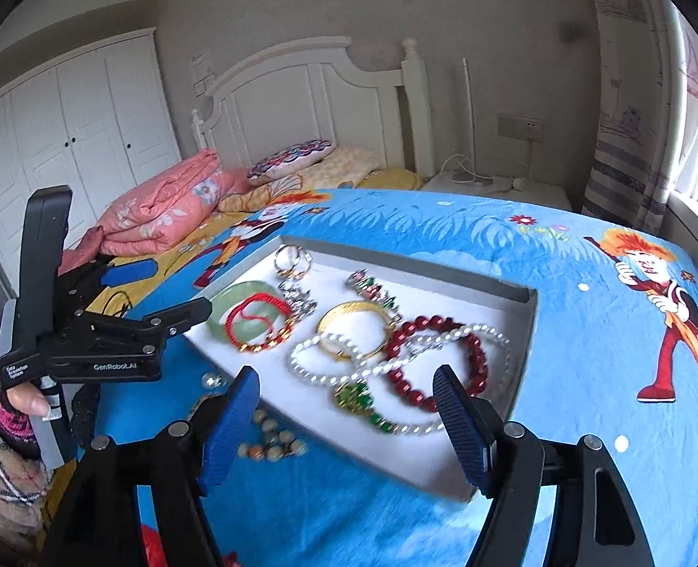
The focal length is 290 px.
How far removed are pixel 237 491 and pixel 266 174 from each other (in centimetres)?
107.1

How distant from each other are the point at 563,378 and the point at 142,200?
4.148 ft

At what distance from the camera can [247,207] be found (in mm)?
1070

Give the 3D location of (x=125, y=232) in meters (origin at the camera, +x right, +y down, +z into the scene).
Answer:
(-0.948, -0.233, 0.973)

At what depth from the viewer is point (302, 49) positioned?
988 mm

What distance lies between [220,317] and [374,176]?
3.165 ft

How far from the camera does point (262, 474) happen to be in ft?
0.497

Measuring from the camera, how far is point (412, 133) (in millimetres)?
1039

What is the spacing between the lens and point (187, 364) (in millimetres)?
241

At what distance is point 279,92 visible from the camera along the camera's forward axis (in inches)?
47.01

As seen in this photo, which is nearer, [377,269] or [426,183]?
[377,269]

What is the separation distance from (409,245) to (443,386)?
0.259 meters

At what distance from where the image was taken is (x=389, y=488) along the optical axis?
135mm

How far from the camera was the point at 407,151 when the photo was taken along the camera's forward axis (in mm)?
1100

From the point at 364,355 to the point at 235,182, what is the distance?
51.29 inches

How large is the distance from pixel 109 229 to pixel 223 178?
1.954 feet

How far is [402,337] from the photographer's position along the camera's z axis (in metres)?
0.215

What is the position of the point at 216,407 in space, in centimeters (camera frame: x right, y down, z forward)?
(-4.3, 4.0, 8.2)

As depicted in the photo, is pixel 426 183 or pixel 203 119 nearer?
pixel 426 183

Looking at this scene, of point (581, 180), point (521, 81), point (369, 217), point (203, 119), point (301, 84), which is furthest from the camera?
point (203, 119)

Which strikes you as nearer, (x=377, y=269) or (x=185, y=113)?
(x=377, y=269)

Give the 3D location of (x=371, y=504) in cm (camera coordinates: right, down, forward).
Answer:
(1.3, 12.2, 12.9)

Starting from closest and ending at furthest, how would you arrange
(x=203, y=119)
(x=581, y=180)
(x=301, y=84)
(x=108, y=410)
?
(x=108, y=410), (x=581, y=180), (x=301, y=84), (x=203, y=119)
